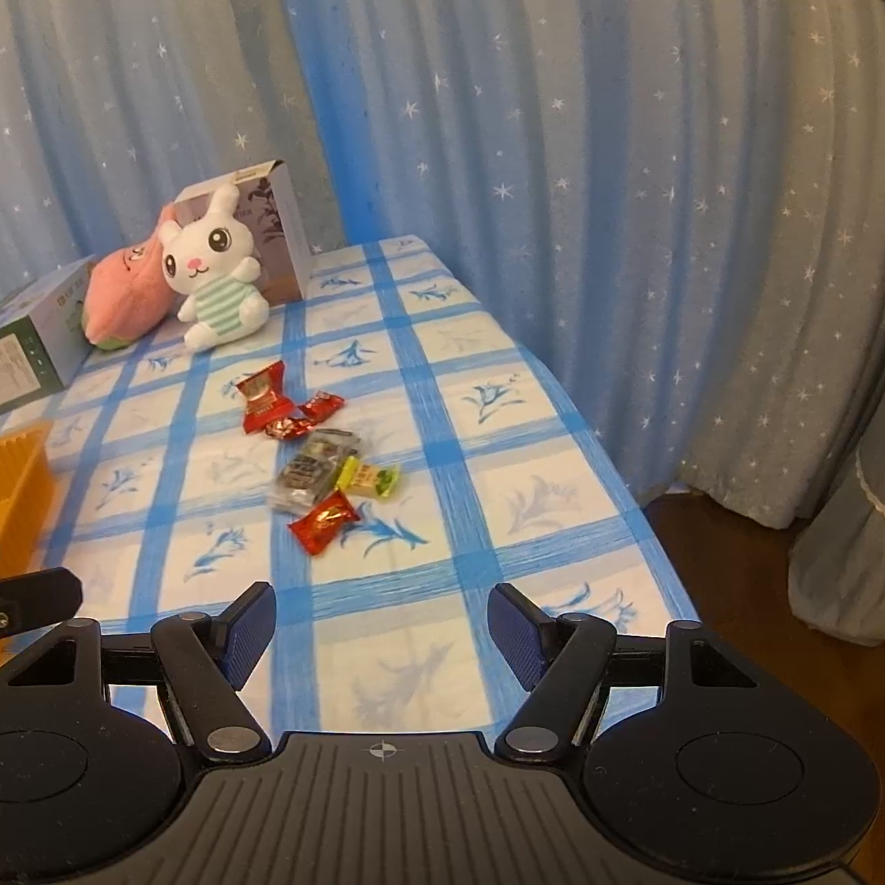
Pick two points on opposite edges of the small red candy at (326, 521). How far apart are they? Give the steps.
Actual size ≈ 4.4 cm
Edge pixels: (300, 541), (350, 504)
Size in pixels = √((350 - 300)² + (541 - 504)²) = 62 px
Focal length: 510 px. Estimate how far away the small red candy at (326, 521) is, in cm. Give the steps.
Distance from the camera = focal length × actual size / size in pixels = 510 × 4.4 / 62 = 36.2 cm
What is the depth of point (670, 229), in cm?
71.7
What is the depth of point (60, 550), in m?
0.40
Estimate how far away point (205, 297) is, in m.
0.56
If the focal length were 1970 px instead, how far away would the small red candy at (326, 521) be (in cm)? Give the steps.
Distance from the camera = focal length × actual size / size in pixels = 1970 × 4.4 / 62 = 139.8 cm
